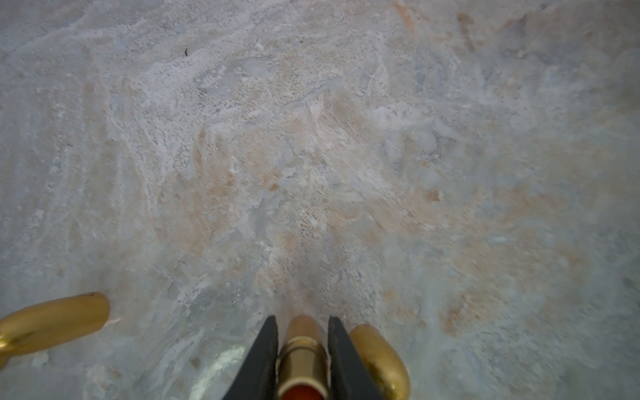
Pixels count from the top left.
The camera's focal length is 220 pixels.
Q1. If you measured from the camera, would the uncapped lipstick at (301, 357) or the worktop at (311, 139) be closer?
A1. the uncapped lipstick

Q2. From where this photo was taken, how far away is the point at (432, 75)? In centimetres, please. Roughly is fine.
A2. ~15 cm

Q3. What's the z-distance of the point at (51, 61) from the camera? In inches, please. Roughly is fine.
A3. ~6 in

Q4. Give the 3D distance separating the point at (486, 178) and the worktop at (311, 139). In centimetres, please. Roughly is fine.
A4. ~11 cm

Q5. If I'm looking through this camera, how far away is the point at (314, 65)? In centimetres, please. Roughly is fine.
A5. ~15 cm

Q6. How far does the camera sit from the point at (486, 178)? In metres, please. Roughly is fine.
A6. ~0.14 m

